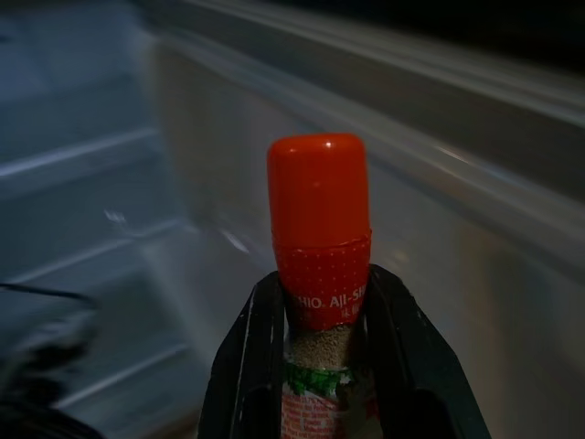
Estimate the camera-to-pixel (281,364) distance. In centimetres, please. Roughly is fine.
8 centimetres
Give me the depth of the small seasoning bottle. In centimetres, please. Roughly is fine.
8 centimetres
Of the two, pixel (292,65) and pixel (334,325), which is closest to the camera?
pixel (334,325)
